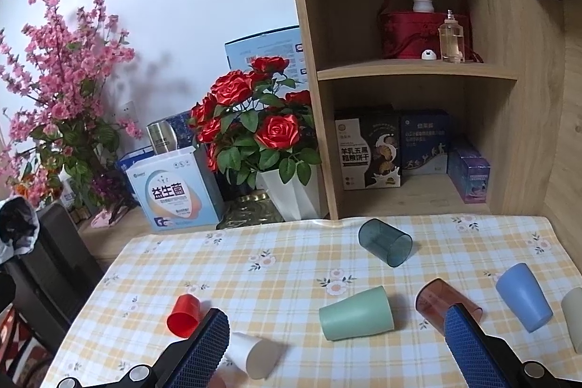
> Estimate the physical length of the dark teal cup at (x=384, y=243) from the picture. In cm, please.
11.4
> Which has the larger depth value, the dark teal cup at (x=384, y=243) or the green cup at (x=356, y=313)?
dark teal cup
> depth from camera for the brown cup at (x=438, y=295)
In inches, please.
16.5
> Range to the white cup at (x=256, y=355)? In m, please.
0.385
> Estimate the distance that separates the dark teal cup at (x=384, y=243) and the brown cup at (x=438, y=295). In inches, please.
6.2
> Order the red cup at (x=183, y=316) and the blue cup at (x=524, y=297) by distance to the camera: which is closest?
blue cup
